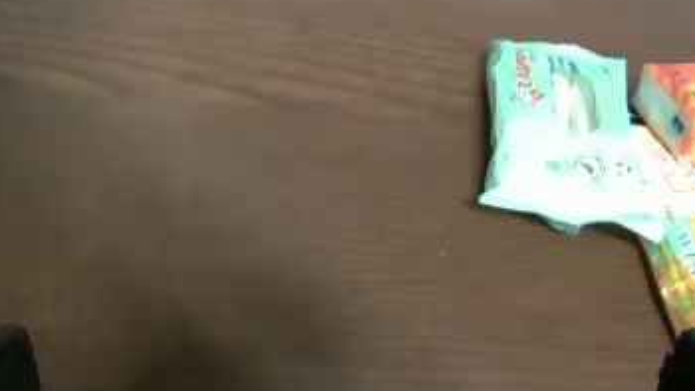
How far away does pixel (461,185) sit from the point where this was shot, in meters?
Depth: 0.311m.
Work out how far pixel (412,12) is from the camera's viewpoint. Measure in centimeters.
39.0cm, roughly.
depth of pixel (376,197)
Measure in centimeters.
Pixel (376,197) sits about 29.5cm away.
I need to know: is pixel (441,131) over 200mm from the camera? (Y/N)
Y
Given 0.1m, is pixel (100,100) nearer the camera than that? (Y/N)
N
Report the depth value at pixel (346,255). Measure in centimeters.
Around 27.3cm.
